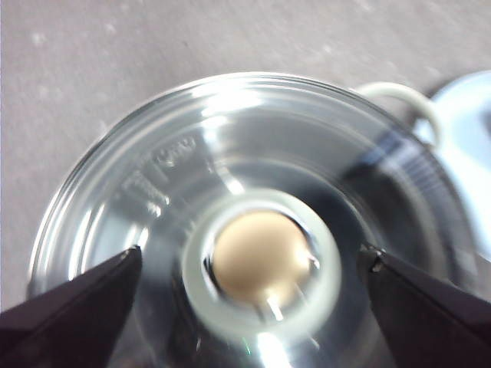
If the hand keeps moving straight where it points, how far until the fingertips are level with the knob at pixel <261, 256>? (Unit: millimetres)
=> 11 millimetres
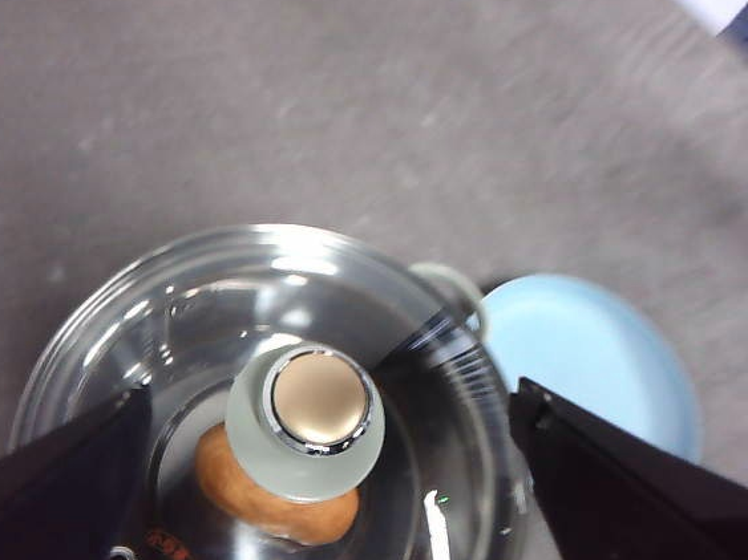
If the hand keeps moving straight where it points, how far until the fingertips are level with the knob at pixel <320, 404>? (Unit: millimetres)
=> 99 millimetres
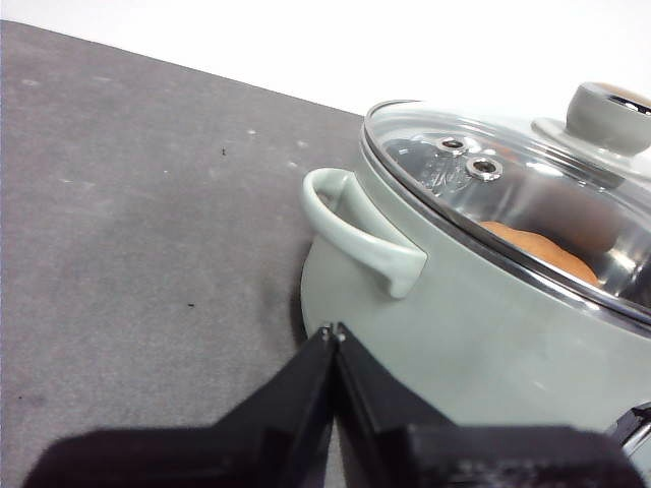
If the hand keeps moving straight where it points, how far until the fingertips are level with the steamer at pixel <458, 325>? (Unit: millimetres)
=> 54 millimetres
